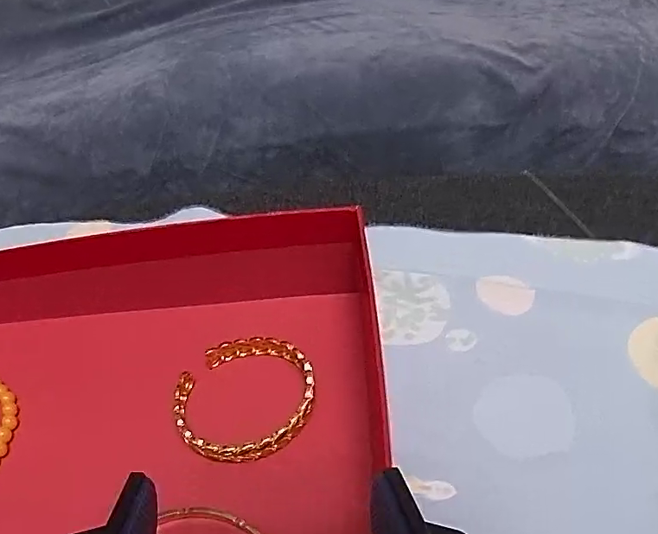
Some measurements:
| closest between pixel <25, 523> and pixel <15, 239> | Pixel <25, 523>. |
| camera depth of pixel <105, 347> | 0.24 meters. |
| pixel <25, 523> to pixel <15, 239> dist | 0.23 meters. |
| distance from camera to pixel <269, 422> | 0.20 meters. |
